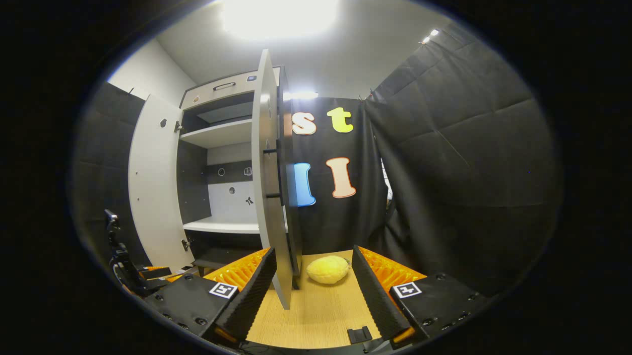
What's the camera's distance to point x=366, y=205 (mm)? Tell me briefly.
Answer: Maybe 1029 mm.
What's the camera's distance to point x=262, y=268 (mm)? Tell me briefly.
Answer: Somewhere near 102 mm.
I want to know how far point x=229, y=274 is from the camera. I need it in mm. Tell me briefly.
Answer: I'd estimate 82 mm.
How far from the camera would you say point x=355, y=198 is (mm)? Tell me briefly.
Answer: Somewhere near 1038 mm.
